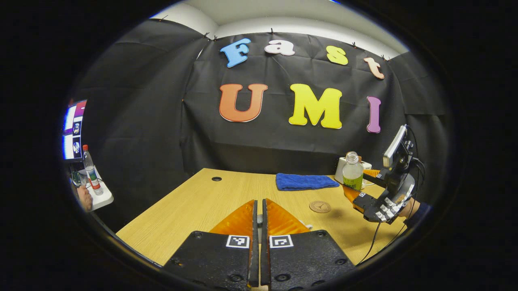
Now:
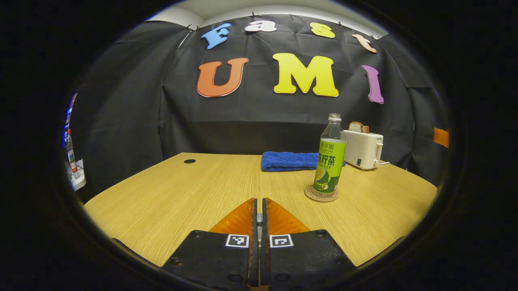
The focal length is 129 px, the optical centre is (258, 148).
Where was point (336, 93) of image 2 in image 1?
[339, 126]
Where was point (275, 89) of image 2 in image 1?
[290, 121]
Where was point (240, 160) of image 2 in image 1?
[259, 179]
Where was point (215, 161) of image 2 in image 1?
[239, 180]
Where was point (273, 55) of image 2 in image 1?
[291, 86]
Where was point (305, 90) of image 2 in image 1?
[314, 123]
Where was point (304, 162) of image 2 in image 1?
[308, 184]
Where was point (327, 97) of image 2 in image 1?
[332, 129]
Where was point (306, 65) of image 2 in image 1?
[318, 98]
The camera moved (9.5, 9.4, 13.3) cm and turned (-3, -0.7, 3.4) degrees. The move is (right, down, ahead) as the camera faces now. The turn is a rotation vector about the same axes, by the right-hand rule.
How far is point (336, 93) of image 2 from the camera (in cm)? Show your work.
In image 1: (339, 126)
Lens distortion: too large to triangulate
Depth ≈ 50.3 cm
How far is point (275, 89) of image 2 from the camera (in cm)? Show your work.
In image 1: (290, 121)
Lens distortion: too large to triangulate
Depth ≈ 54.9 cm
